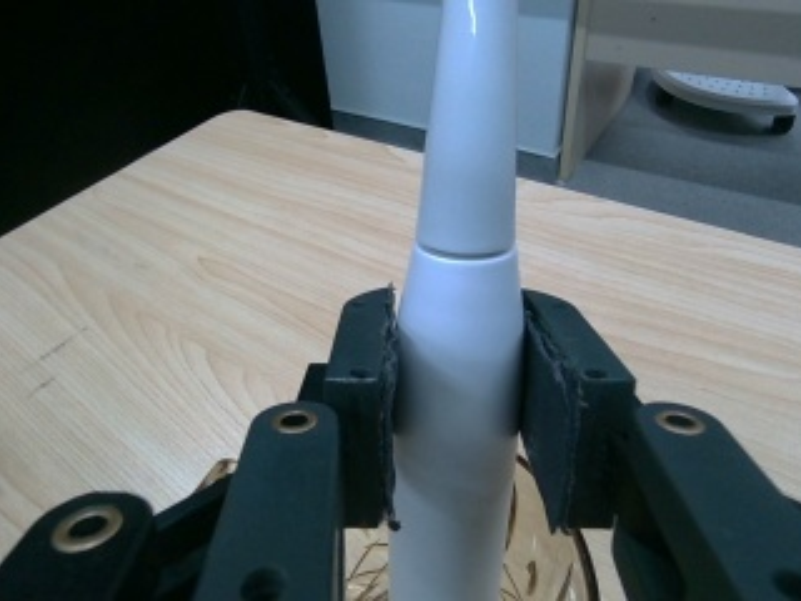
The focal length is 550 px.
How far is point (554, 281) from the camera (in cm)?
31.4
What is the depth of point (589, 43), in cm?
118.8
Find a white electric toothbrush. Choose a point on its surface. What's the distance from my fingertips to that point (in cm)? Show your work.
Where the fingertips would meet: pixel (449, 341), depth ≈ 11.2 cm
White electric toothbrush: pixel (461, 304), depth ≈ 8.6 cm
Forward = object depth - fingertip depth = 8.6 - 11.2 = -2.6 cm
Right of the fingertips ≈ 0.0 cm
Down from the fingertips ≈ -0.8 cm
Total distance = √(forward² + right² + down²) = √((-2.6)² + 0.0² + (-0.8)²) = 2.7 cm
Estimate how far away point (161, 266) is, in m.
0.356
